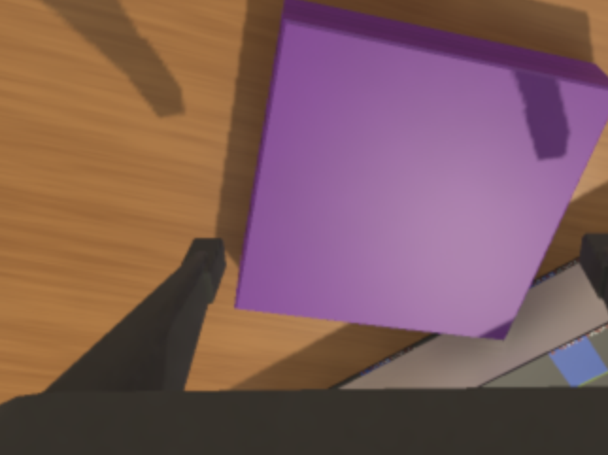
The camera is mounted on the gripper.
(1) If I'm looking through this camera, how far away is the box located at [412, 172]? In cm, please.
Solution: 18.6 cm
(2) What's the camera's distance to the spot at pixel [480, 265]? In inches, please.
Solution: 8.1 in
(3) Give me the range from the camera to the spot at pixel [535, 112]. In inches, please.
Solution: 6.9 in
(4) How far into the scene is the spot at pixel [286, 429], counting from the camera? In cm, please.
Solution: 9.0 cm
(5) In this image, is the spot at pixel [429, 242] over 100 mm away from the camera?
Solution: Yes
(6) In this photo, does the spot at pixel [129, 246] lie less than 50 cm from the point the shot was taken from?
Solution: Yes
